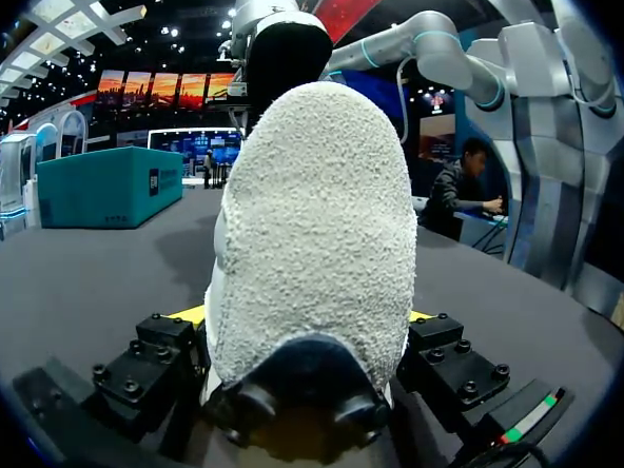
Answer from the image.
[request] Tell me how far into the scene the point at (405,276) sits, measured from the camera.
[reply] ~6.0 cm
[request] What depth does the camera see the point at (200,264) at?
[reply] ~22.2 cm
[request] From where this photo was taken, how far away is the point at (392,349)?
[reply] ~5.8 cm
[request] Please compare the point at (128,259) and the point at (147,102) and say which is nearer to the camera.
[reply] the point at (128,259)
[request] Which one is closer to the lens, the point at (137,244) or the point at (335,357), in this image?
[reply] the point at (335,357)
